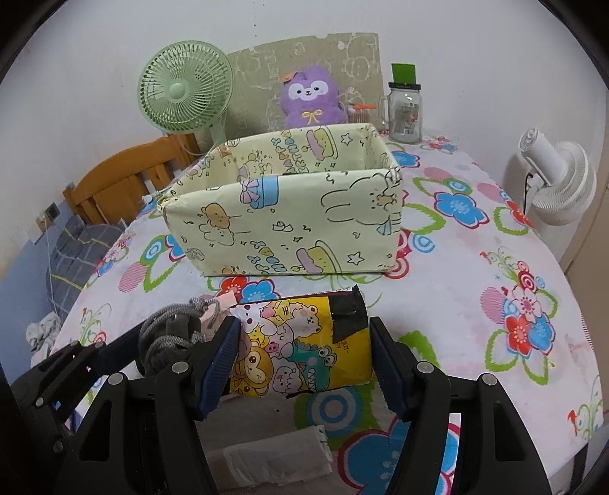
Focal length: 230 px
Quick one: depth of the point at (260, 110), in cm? 54.1 centimeters.
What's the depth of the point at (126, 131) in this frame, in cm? 56.3 centimeters.
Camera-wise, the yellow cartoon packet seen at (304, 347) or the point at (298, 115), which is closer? The yellow cartoon packet seen at (304, 347).
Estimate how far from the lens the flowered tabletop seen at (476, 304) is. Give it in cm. 15.9 centimeters.
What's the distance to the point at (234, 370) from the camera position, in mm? 105 millimeters.
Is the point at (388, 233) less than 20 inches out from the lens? Yes.
